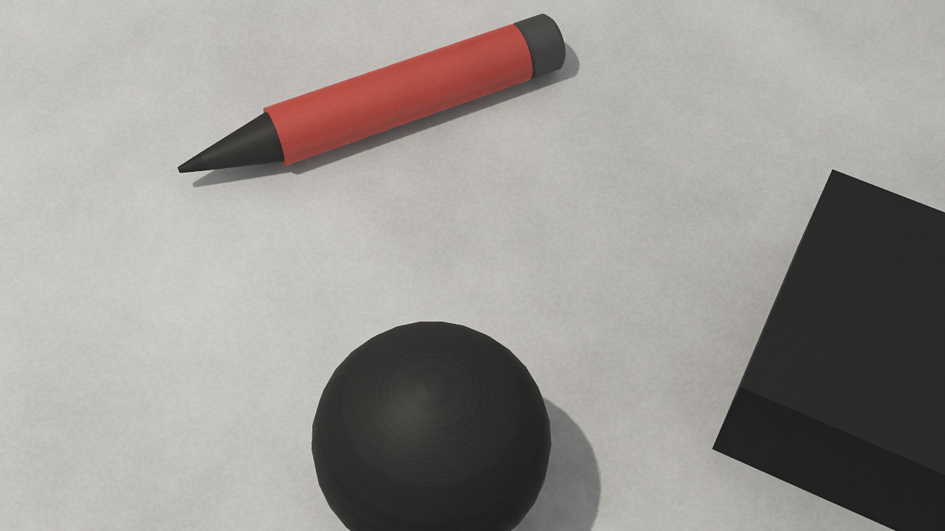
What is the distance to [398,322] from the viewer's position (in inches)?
9.57

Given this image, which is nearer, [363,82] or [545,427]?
[545,427]

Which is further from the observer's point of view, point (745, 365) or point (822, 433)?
point (745, 365)

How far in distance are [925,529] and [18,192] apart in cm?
18.8

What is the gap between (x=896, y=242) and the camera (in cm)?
22.5

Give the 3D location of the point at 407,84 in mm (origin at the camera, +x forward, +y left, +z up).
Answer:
(259, 14, 38)

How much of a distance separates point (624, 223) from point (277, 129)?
2.90 inches

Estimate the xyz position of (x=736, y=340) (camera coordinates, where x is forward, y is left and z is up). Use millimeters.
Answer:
(243, -51, -15)

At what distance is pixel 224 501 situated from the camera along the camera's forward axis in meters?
0.223

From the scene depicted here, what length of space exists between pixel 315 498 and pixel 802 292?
94mm

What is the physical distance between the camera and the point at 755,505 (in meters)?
0.225

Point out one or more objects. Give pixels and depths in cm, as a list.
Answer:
- ball (431, 433): 18.9 cm

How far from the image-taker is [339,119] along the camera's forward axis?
256 millimetres

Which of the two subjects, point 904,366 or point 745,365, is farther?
point 745,365

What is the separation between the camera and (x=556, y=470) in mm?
227

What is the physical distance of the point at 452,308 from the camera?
0.245 meters

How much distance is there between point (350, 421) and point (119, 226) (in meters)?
0.086

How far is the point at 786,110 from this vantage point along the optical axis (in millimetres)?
274
